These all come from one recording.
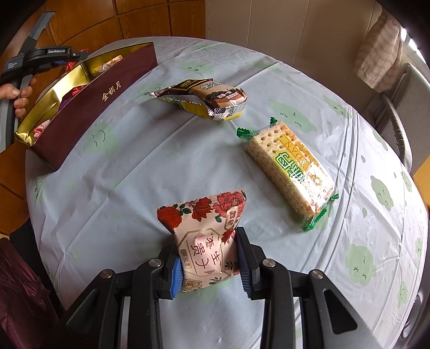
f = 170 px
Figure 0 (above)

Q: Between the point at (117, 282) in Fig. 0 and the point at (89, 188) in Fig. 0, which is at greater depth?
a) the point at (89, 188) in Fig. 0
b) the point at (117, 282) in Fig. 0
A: a
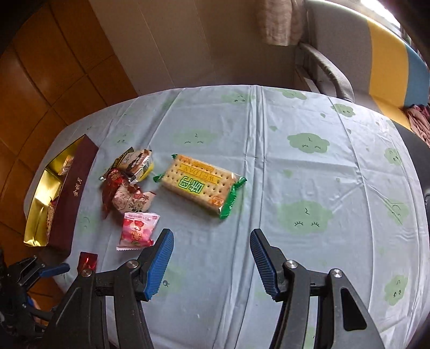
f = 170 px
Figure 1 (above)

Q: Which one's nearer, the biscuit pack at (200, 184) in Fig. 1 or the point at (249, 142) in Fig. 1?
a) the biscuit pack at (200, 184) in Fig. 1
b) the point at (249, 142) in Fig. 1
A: a
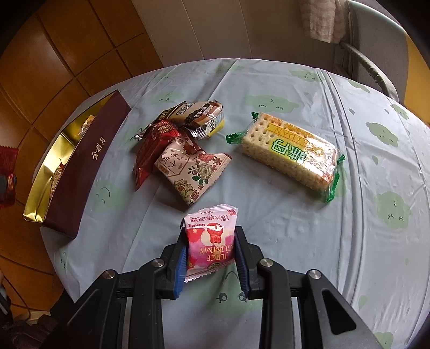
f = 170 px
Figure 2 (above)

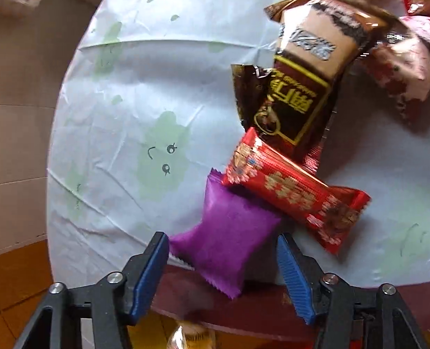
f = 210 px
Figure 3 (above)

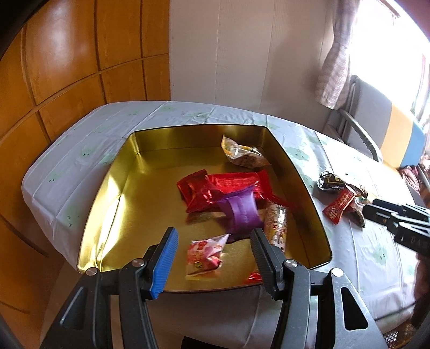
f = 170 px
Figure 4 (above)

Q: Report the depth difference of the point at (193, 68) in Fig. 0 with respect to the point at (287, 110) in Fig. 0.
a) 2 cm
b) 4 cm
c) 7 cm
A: b
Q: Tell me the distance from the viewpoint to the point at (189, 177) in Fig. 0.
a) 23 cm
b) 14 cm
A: b
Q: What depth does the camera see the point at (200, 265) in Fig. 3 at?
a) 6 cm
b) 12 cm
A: b
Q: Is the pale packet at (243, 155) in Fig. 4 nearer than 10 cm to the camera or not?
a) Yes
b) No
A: b
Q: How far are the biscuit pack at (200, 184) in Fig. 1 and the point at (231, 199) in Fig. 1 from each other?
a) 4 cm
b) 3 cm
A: a
